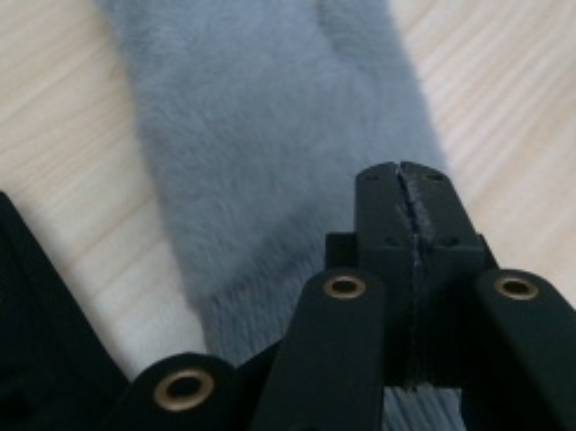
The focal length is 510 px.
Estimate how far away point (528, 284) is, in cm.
7.5
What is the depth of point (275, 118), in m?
0.167
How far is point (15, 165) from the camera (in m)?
0.172
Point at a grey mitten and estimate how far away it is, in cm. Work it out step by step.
Position in the image: (279, 97)
Endpoints: (144, 142), (407, 58)
Size in pixels = sqrt((407 - 144)**2 + (142 - 58)**2) = 276 px
True size ~ 9.6 cm
Depth = focal length * true size / size in pixels = 510 * 9.6 / 276 = 17.7 cm
